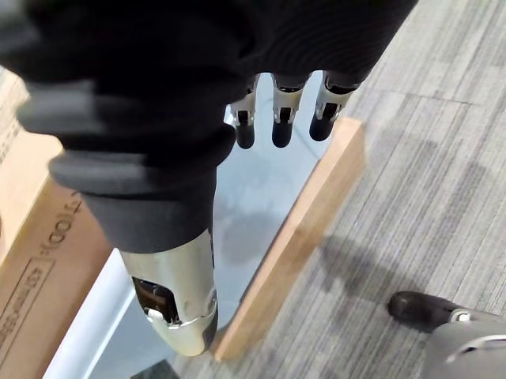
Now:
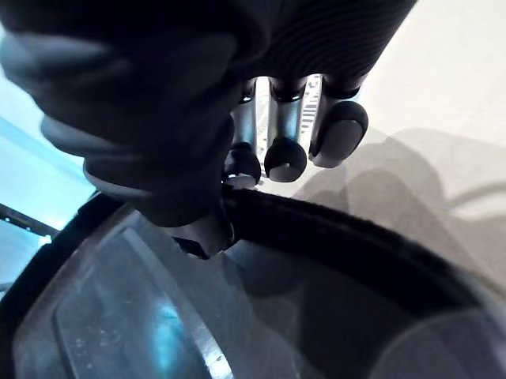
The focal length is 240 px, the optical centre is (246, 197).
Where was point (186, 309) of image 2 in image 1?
out of view
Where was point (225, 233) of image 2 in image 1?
on the gripper
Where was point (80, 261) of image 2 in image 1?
out of view
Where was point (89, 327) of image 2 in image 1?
out of view
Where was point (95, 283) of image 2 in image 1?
out of view
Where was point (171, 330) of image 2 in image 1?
out of view
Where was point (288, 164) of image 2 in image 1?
moved
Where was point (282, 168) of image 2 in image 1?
moved
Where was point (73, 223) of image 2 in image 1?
out of view
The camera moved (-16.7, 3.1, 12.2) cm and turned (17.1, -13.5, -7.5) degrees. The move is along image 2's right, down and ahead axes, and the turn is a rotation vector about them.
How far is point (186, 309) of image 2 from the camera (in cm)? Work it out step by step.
Match in image 1: out of view, so can't triangulate
Depth by eye ≈ 11.2 cm
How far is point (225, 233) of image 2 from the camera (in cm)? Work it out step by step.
Match in image 1: it moves with the camera, so can't triangulate
Depth by eye ≈ 8.4 cm
